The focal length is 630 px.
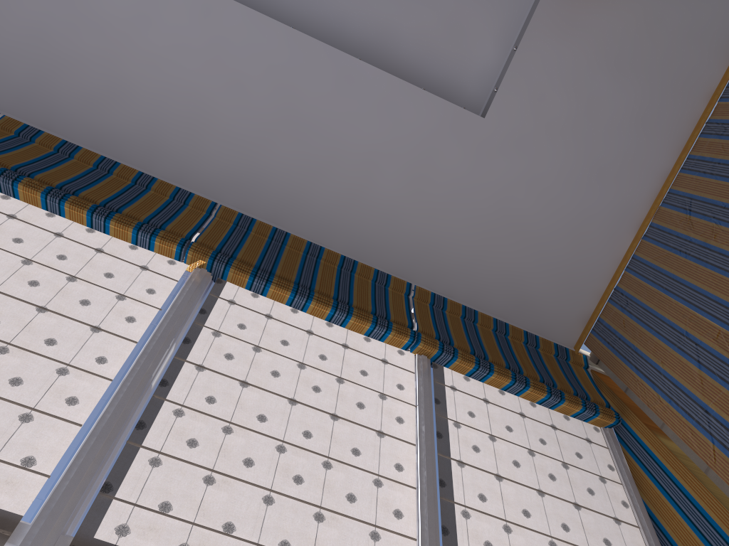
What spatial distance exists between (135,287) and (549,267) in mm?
3001

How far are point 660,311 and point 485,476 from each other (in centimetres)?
173

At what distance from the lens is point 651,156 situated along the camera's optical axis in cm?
469

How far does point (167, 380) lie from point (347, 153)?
2200 millimetres

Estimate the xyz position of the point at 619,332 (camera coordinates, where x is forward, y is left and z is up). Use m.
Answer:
(4.57, -1.74, -0.38)

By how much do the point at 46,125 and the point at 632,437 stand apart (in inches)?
177

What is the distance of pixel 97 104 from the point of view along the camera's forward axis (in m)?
4.35

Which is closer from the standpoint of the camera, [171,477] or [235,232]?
[171,477]

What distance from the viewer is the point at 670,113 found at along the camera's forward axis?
15.1 feet

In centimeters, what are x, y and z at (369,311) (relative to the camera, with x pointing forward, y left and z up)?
(415, 6, -21)

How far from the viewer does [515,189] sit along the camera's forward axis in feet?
15.4

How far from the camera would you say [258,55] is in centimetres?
433

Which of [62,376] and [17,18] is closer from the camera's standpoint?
[62,376]

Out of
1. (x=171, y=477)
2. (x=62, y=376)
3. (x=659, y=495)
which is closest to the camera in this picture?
(x=171, y=477)

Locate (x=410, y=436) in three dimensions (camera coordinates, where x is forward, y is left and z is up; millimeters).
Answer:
(3459, -177, -858)

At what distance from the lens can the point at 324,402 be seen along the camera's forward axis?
3.39 m

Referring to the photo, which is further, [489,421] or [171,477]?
[489,421]

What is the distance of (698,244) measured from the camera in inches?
161

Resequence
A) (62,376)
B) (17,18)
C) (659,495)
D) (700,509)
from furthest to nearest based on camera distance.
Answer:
(17,18)
(659,495)
(700,509)
(62,376)

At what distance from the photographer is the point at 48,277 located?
328cm

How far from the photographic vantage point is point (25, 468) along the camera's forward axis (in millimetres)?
2372

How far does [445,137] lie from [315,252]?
1256mm

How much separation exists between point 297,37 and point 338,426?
105 inches
